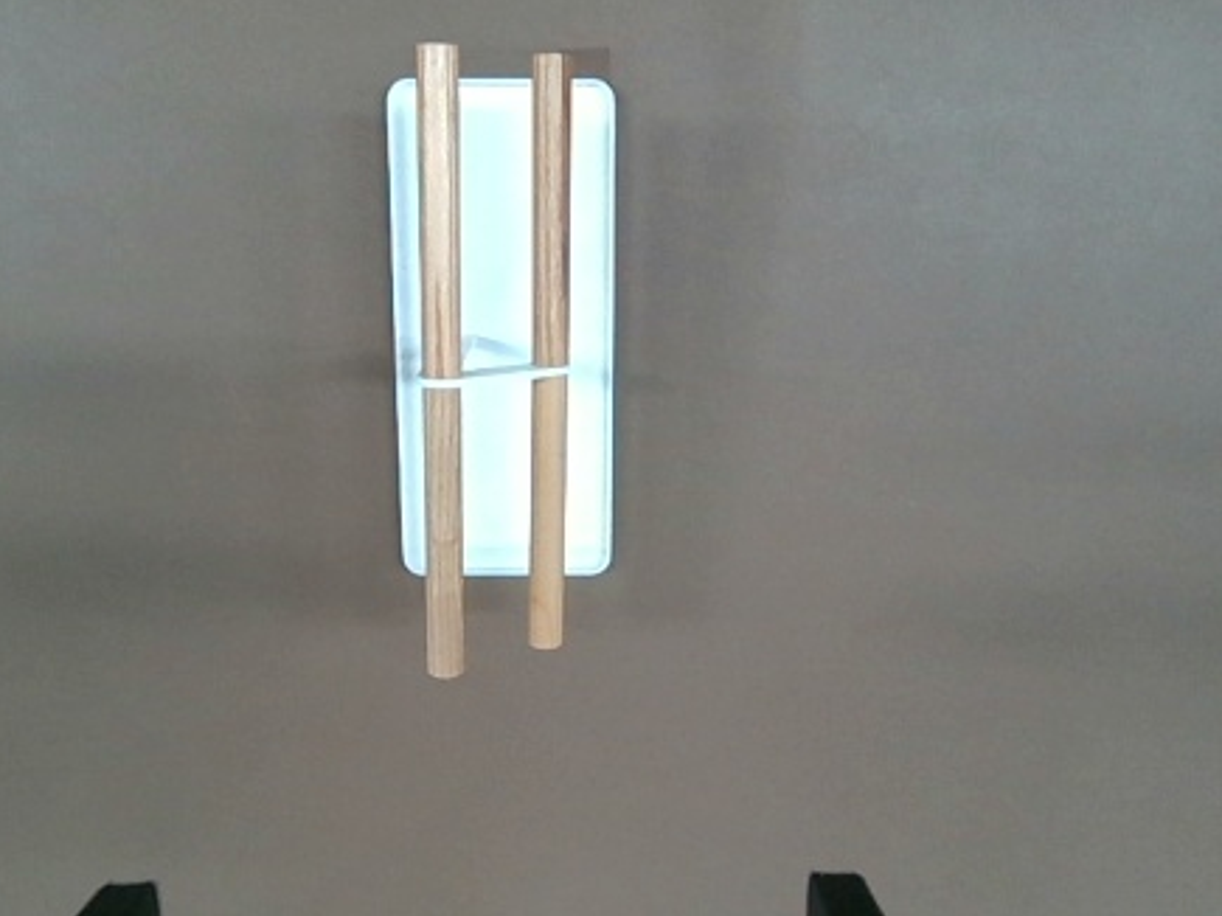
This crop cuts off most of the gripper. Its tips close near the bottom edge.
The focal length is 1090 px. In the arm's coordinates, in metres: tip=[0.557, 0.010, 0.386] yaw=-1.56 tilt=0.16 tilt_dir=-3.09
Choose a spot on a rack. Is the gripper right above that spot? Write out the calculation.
Rack: pixel (501, 335)
Going straight down, the gripper lands at: (529, 458)
Offset right in the image ≈ -0.014 m
Offset up in the image ≈ 0.042 m
Image right, in the arm's axes = (cos(yaw), sin(yaw)) = (cos(-1.56), sin(-1.56)) = (0.011, -1.000)
Image up, in the arm's axes = (-sin(yaw), cos(yaw)) = (1.000, 0.011)
Move = offset right * image right + offset up * image up = -0.014 * (0.011, -1.000) + 0.042 * (1.000, 0.011) = (0.042, 0.014) m
New position = tip + move = (0.557, 0.010) + (0.042, 0.014) = (0.599, 0.024) m
Distance to move = sqrt(0.042^2 + 0.014^2) = 0.044 m
Lined up (within 0.02 m)? 0.044 >= 0.02, so no
